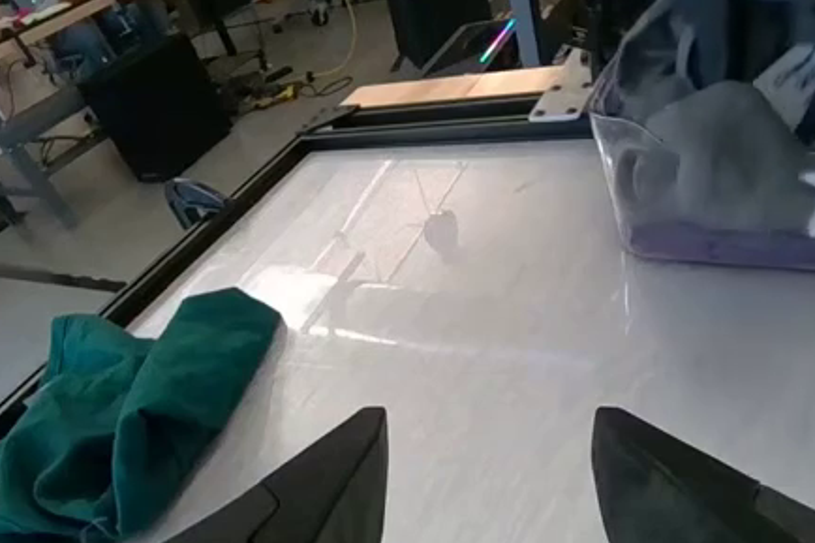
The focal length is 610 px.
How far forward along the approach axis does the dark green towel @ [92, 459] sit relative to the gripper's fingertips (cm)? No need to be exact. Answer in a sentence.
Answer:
The along-axis distance from the fingertips to the dark green towel @ [92, 459] works out to 21 centimetres.
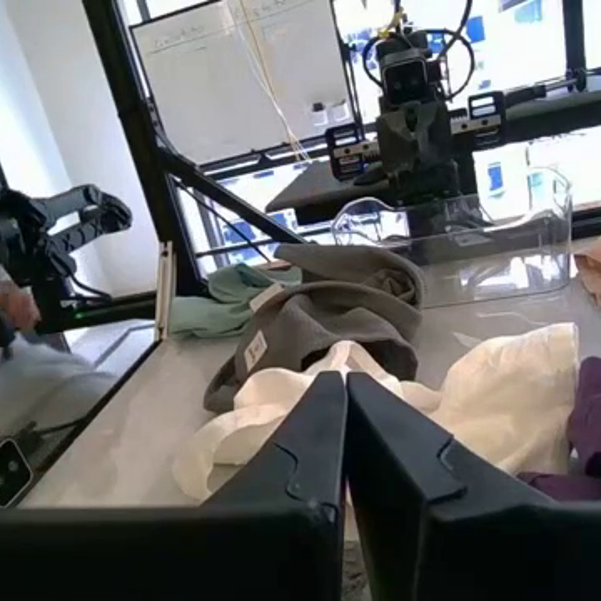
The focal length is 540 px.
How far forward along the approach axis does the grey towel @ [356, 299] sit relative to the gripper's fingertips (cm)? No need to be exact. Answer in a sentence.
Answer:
The along-axis distance from the fingertips to the grey towel @ [356, 299] works out to 36 centimetres.
